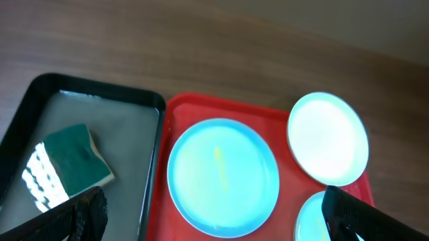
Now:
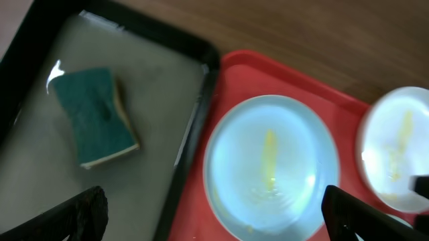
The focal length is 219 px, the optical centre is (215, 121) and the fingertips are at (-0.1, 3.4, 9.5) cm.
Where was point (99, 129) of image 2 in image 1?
[82, 167]
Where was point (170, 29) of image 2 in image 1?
[126, 89]
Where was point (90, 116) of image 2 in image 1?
[74, 159]
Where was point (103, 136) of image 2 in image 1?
[85, 172]
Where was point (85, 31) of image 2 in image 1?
[64, 102]
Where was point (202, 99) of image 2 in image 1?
[157, 133]
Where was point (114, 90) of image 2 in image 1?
[90, 138]
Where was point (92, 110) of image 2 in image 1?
[74, 155]
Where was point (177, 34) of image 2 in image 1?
[132, 92]
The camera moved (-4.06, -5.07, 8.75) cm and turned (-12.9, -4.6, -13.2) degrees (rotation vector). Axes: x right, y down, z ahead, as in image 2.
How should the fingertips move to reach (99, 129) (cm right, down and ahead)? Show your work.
In image 1: (82, 167)
Lens distortion: small
With the camera's turn undone = (82, 167) rotated by (12.9, 4.6, 13.2) degrees = (105, 89)
Disparity in y = 89 − 129 = -40 px
Pixels from centre = 89 − 121 = -32 px
Depth = (focal length × move down − pixels from centre × move ahead) ÷ disparity = (219 × (-5.07) − (-32) × 8.75) ÷ (-40) = (-1110.33 − (-280)) ÷ (-40) = -830.33 ÷ (-40) = 20.8 cm
Right of the camera = (x − centre x) × depth ÷ focal length = (99 − 215) × 20.8 ÷ 219 = -11.0 cm
Down from the camera = (y − centre y) × depth ÷ focal length = (129 − 121) × 20.8 ÷ 219 = 0.8 cm
Offset = (right, down, depth) − fingertips = (-11.0, 0.8, 20.8) − (-0.1, 3.4, 9.5) = (-10.9, -2.6, 11.3) cm
Between the fingers? no
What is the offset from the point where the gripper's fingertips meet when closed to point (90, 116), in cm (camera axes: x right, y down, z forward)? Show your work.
In image 1: (74, 159)
Lens distortion: small
With the camera's turn undone = (74, 159) rotated by (12.9, 4.6, 13.2) degrees = (98, 79)
Disparity in y = 79 − 116 = -37 px
Pixels from centre = 79 − 121 = -42 px
Depth = (focal length × move down − pixels from centre × move ahead) ÷ disparity = (219 × (-5.07) − (-42) × 8.75) ÷ (-37) = (-1110.33 − (-367.5)) ÷ (-37) = -742.83 ÷ (-37) = 20.1 cm
Right of the camera = (x − centre x) × depth ÷ focal length = (90 − 215) × 20.1 ÷ 219 = -11.5 cm
Down from the camera = (y − centre y) × depth ÷ focal length = (116 − 121) × 20.1 ÷ 219 = -0.5 cm
Offset = (right, down, depth) − fingertips = (-11.5, -0.5, 20.1) − (-0.1, 3.4, 9.5) = (-11.4, -3.9, 10.6) cm
Between the fingers? no
